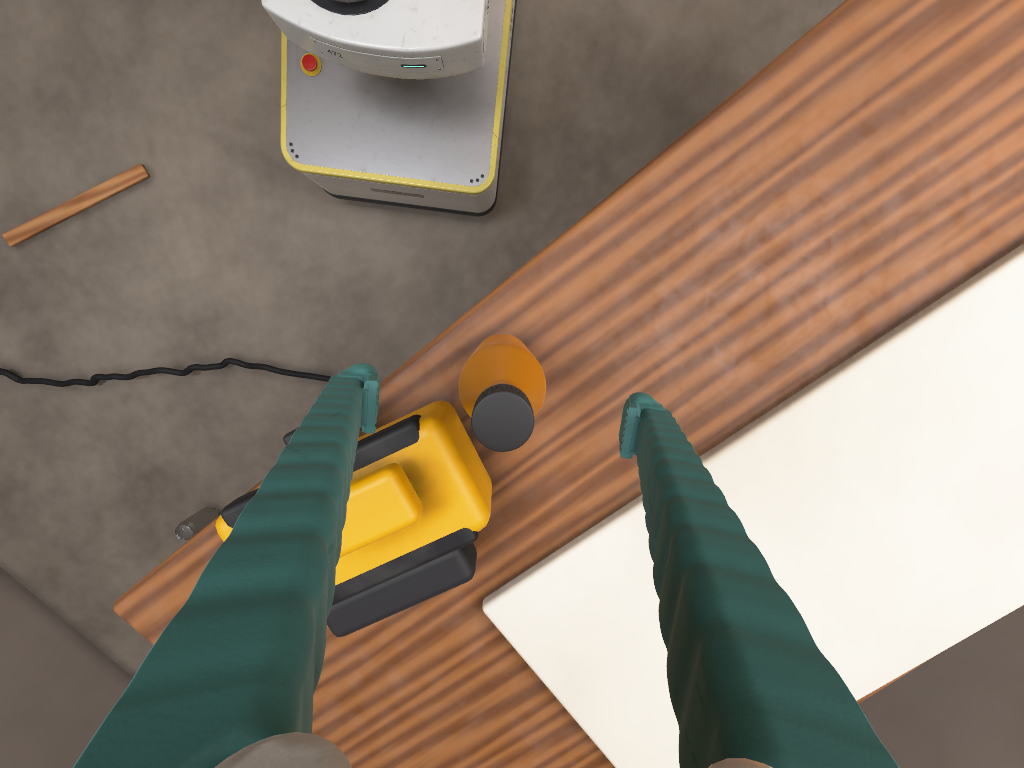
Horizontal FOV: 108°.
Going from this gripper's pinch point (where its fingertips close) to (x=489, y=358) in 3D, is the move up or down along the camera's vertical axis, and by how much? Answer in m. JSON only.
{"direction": "up", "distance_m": 0.037}

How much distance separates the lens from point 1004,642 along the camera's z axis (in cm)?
125.9

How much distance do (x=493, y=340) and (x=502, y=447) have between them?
0.518 feet

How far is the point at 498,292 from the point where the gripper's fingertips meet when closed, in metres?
0.20

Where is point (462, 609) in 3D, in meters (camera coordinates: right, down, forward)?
(-0.071, 0.322, 0.535)

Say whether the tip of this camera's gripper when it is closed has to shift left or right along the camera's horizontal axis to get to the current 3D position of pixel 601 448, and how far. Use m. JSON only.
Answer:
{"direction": "right", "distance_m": 0.127}

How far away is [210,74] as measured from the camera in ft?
3.62

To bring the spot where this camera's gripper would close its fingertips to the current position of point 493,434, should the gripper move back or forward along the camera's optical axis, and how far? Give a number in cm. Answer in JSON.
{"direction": "back", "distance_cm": 10.3}

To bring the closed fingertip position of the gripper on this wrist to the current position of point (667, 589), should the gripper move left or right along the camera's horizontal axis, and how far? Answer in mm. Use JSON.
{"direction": "right", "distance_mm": 52}

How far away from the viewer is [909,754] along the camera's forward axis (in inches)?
47.30

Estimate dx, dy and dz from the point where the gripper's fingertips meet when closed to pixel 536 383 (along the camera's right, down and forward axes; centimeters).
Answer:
(2.6, -1.9, -3.1)

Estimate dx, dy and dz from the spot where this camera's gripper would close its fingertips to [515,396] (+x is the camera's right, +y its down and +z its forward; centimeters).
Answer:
(1.0, -1.2, -10.6)

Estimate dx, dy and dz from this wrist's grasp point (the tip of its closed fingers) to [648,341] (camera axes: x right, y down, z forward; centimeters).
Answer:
(18.1, -7.2, 17.2)

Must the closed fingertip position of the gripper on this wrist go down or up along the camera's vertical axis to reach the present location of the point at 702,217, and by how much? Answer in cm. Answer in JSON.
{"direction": "up", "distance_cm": 21.8}

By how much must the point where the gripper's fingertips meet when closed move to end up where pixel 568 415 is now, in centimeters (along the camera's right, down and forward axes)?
(8.2, 2.3, 18.6)

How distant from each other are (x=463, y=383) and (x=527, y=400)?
0.09m

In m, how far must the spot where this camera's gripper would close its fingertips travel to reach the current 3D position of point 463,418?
0.19

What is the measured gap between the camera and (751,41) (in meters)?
1.13

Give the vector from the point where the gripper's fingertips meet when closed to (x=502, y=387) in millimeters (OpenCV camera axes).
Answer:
(3, -16, -97)
